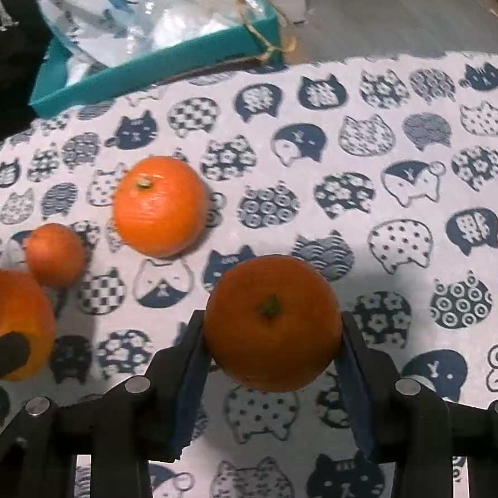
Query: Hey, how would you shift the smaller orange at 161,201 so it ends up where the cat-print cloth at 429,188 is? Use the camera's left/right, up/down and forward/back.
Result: Right 17.2cm, then up 1.3cm, then forward 3.3cm.
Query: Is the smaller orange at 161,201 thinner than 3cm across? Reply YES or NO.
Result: NO.
